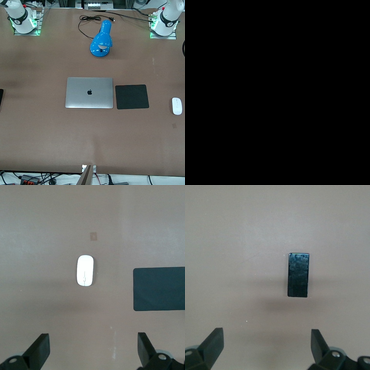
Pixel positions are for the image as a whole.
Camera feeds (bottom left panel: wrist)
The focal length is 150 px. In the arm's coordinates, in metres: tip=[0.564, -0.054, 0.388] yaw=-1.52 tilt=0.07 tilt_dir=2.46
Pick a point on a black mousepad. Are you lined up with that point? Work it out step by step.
Black mousepad: at (162, 288)
Spot straight below the gripper: (106, 280)
Offset right in the picture ≈ 0.208 m
Offset up in the picture ≈ -0.032 m
Picture right, in the arm's axes = (cos(yaw), sin(yaw)) = (cos(-1.52), sin(-1.52)) = (0.051, -0.999)
Picture up, in the arm's axes = (-sin(yaw), cos(yaw)) = (0.999, 0.051)
Move = offset right × picture right + offset up × picture up = 0.208 × (0.051, -0.999) + (-0.032) × (0.999, 0.051) = (-0.021, -0.209) m
Goal = tip + move = (0.564, -0.054) + (-0.021, -0.209) = (0.543, -0.263) m
Distance to move = √((-0.021)² + (-0.209)²) = 0.210 m
Lined up (within 0.02 m)? 0.210 ≥ 0.02, so no
